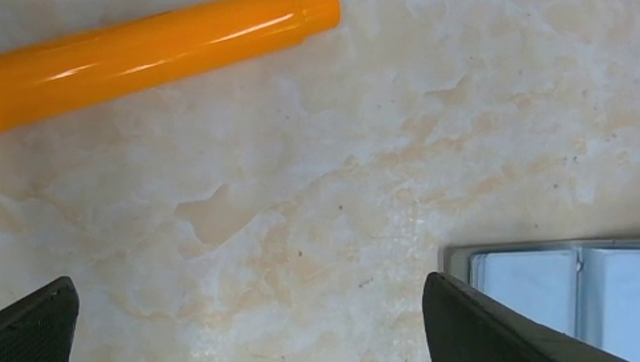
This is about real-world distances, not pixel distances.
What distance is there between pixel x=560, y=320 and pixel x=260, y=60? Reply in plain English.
Measured point to point, pixel x=560, y=320 and pixel x=260, y=60 are 224 millimetres apart.
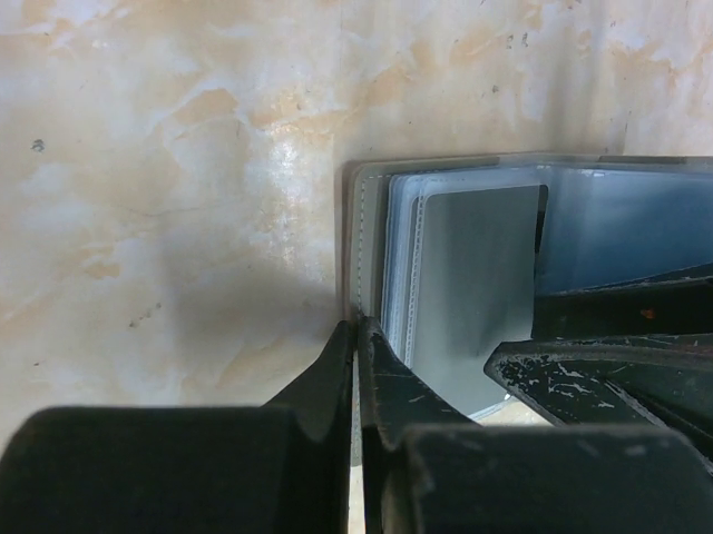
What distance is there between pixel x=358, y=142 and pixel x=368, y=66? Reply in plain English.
Measured point to point, pixel x=358, y=142 and pixel x=368, y=66 are 21 millimetres apart.
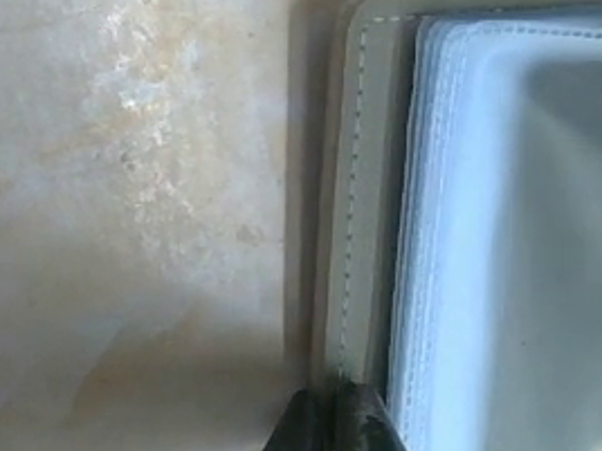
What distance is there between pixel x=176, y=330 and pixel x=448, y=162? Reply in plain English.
Measured point to point, pixel x=176, y=330 and pixel x=448, y=162 are 45 millimetres apart.
